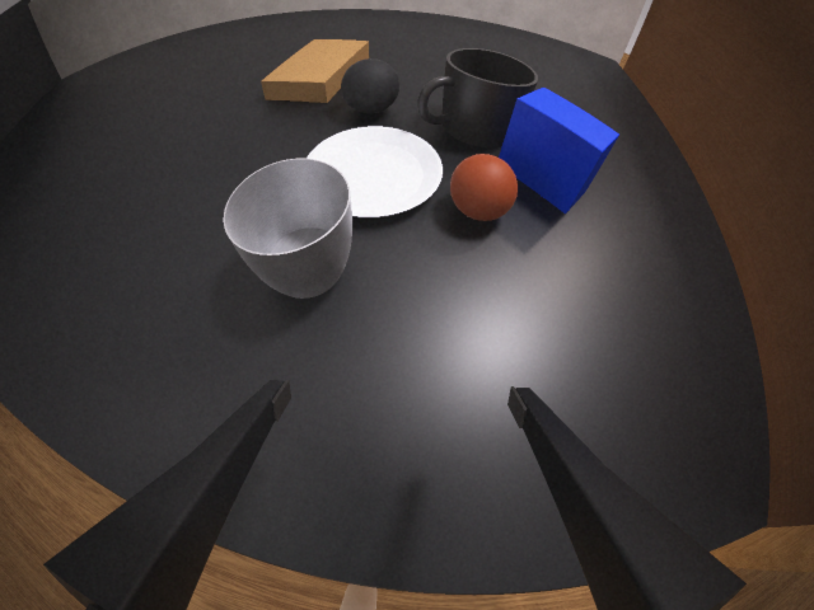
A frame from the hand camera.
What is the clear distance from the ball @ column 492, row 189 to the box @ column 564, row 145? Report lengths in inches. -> 1.6 inches
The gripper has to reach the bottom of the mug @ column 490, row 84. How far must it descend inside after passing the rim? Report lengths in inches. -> 3.0 inches
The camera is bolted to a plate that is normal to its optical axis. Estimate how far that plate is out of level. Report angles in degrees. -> 26°
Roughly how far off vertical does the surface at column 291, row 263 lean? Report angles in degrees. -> 1°
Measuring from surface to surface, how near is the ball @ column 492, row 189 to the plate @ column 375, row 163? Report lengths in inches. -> 0.5 inches
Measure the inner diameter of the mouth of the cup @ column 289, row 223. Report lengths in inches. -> 3.1 inches
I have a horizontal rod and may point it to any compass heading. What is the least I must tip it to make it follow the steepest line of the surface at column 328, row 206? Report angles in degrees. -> 81°
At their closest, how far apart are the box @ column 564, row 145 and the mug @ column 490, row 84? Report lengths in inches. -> 0.3 inches
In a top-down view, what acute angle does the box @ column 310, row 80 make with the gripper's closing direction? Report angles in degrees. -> 77°
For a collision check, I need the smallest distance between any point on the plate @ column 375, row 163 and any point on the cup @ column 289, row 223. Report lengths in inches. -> 0.5 inches
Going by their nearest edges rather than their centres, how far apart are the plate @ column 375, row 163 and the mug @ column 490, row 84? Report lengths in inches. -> 0.8 inches
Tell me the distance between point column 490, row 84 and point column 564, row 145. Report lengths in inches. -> 3.5 inches
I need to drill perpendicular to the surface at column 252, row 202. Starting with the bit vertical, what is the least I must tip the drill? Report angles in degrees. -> 87°
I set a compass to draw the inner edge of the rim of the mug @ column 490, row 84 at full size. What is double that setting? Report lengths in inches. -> 3.5 inches
